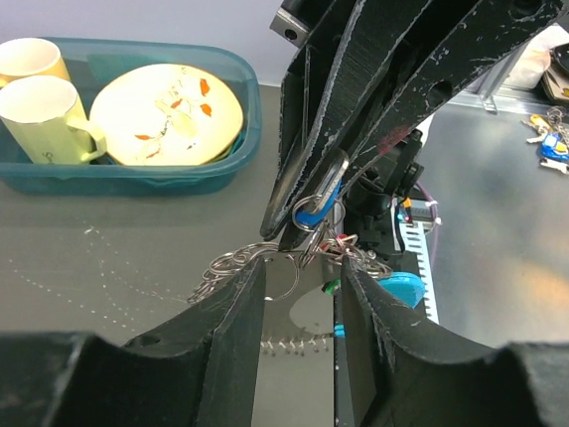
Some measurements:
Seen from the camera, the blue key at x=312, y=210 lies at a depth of 140 millimeters.
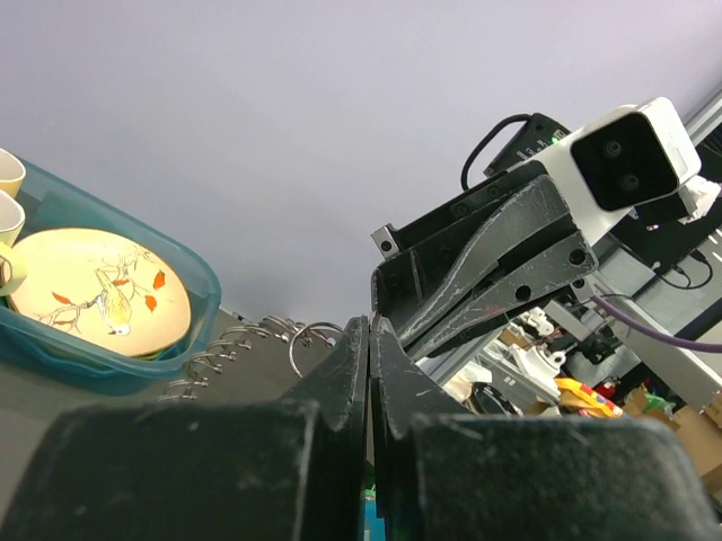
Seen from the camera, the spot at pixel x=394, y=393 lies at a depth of 83 millimeters.
